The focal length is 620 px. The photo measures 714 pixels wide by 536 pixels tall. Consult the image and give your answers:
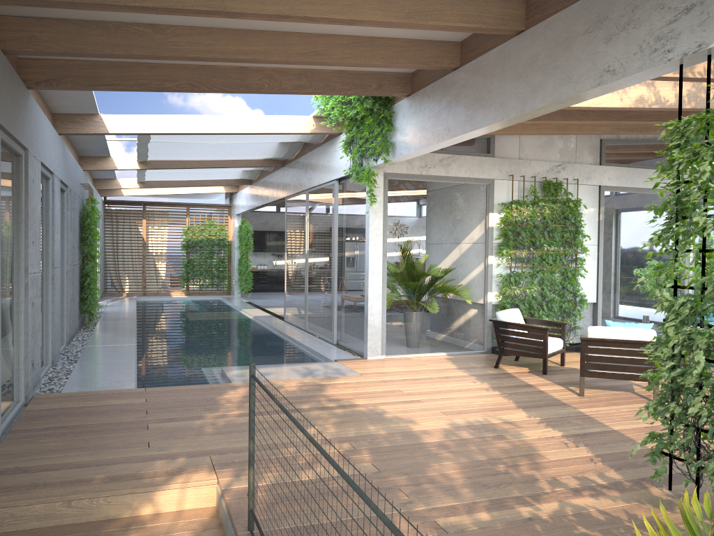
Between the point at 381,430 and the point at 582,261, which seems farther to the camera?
the point at 582,261

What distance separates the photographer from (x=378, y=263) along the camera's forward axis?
878 cm

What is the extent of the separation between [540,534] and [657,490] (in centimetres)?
115

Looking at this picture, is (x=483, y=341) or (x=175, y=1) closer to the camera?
(x=175, y=1)

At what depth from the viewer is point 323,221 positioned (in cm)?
1088

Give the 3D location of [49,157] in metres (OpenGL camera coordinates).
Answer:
(-3.73, 1.34, -7.50)

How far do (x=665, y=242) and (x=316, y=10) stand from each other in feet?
9.67

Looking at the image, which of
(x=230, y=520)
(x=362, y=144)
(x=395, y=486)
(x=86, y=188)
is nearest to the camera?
(x=230, y=520)

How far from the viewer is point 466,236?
30.6ft

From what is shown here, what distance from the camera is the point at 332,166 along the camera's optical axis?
1033 centimetres

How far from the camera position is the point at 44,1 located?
13.3 ft

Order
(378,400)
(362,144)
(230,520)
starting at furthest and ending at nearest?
(362,144) → (378,400) → (230,520)

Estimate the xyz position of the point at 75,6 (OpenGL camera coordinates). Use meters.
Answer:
(-1.90, 1.76, -4.17)

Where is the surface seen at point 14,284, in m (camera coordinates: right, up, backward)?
(-3.18, -0.15, -5.74)

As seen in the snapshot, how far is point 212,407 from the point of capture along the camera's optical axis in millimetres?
5943

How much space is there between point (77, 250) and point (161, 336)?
2.12m

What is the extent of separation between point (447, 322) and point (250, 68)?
4626 mm

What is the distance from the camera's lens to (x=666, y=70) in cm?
397

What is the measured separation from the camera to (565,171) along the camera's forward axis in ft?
32.2

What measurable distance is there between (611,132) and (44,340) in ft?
27.9

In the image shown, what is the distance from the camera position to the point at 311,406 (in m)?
6.05

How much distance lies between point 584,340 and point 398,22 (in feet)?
12.5

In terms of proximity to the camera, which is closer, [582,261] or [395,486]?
[395,486]
